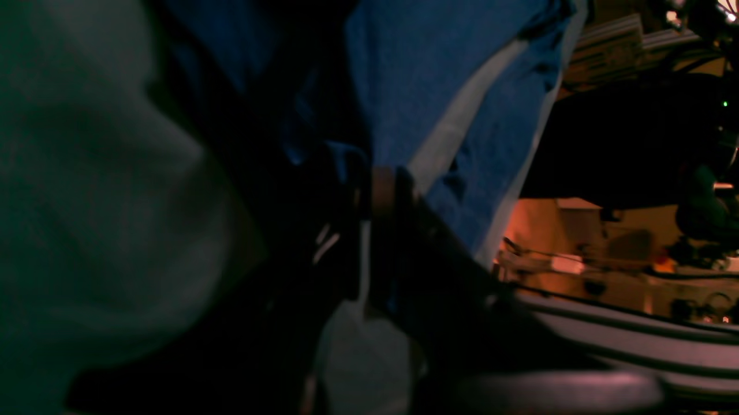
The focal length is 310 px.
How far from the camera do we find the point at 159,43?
0.384 ft

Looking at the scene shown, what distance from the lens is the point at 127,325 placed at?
110 mm

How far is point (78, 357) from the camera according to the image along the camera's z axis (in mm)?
101

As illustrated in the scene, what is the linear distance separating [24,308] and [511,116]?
36.1 cm

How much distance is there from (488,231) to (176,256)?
0.835 feet

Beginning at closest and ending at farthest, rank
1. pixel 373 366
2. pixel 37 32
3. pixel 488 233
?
1. pixel 37 32
2. pixel 373 366
3. pixel 488 233

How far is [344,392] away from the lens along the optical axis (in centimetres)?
18.3

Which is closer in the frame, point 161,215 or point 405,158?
point 161,215

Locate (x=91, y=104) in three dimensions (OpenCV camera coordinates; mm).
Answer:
(-95, -36, 104)

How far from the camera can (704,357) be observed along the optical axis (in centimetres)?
24.3

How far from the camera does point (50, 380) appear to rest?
9.6 cm

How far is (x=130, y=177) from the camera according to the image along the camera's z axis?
0.364 feet

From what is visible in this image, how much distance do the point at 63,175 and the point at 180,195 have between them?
0.034m

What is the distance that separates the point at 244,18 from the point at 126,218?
0.319 ft

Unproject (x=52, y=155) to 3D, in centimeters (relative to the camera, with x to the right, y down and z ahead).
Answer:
(-10.2, -1.7, 9.7)

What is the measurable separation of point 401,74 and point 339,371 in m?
0.182

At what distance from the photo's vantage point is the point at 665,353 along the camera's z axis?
0.254 meters

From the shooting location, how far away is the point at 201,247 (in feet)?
0.418

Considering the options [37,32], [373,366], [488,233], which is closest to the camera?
[37,32]

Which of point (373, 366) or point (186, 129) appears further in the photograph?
point (373, 366)

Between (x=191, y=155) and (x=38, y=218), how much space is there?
0.162ft

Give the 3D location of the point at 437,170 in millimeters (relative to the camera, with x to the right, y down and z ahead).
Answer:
(46, -30, 234)
